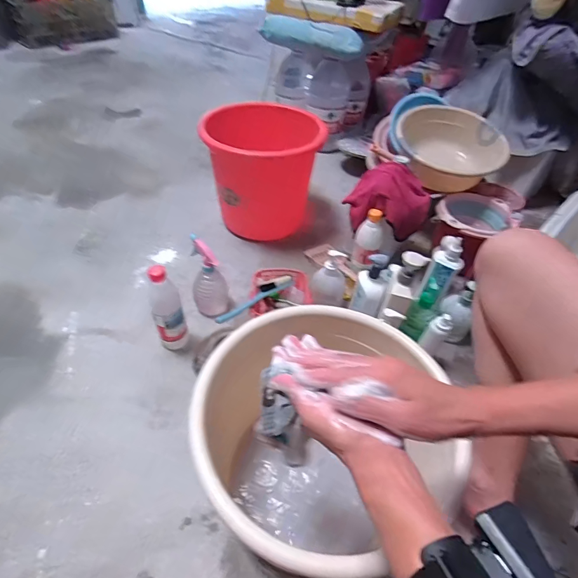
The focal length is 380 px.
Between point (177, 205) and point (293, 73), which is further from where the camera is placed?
point (293, 73)

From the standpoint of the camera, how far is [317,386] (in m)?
0.34

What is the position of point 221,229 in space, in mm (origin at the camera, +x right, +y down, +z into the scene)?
(-204, -181, 1158)

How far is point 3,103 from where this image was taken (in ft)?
5.36

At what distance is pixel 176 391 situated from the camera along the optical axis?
2.564 ft

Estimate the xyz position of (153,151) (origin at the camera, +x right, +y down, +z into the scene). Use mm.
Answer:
(-566, -574, 1585)

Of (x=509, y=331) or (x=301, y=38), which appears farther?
(x=301, y=38)

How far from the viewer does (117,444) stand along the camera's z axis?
2.303ft

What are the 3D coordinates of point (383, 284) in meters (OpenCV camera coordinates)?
(0.214, -0.009, 0.863)

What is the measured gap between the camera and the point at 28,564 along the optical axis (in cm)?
56.7

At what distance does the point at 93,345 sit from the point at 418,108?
1.12m

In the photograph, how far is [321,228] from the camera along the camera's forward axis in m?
1.16

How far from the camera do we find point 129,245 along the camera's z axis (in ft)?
3.65

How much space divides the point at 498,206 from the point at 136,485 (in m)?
1.12

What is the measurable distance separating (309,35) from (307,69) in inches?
10.93

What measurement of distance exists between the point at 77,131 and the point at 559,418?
187.8 cm

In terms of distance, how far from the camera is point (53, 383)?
0.78 metres

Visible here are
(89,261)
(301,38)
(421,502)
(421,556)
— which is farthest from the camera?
(301,38)

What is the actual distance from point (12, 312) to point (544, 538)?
1.20 m

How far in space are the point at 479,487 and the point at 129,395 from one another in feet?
2.12

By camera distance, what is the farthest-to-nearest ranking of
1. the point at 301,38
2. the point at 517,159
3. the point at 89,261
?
the point at 301,38 > the point at 517,159 > the point at 89,261

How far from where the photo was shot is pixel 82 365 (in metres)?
0.81

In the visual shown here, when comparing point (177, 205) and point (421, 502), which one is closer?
point (421, 502)
